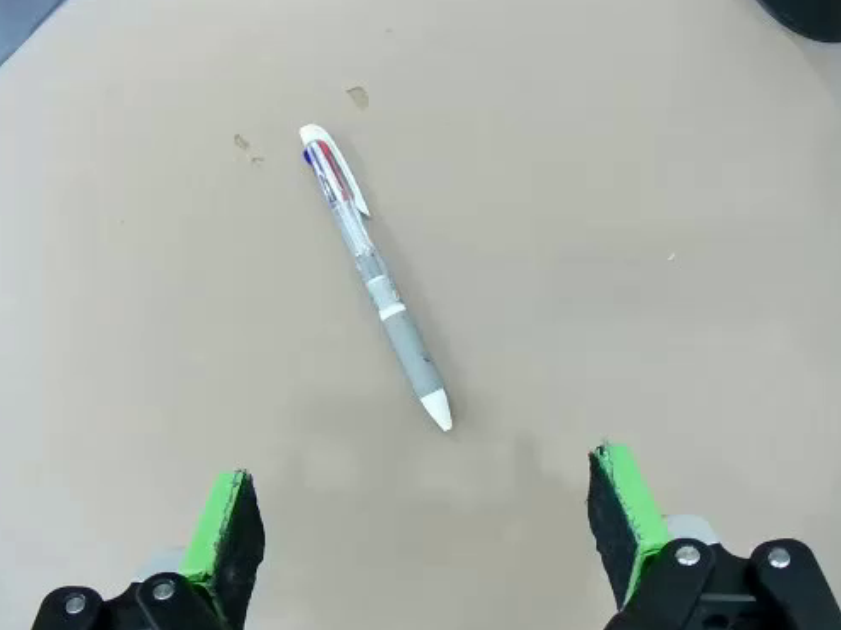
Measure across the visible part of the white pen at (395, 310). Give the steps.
Actual size ≈ 14.2 cm
Edge pixels: (310, 125), (449, 429)
Size in pixels = √((449 − 310)² + (429 − 125)²) = 334 px
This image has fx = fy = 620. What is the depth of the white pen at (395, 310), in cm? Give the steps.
Distance from the camera = focal length × actual size ÷ size in pixels = 620 × 14.2 ÷ 334 = 26.4 cm
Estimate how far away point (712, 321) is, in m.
0.23
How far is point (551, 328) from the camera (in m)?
0.24
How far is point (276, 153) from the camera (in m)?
0.27
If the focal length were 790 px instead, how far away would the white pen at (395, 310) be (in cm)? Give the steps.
Distance from the camera = focal length × actual size ÷ size in pixels = 790 × 14.2 ÷ 334 = 33.6 cm
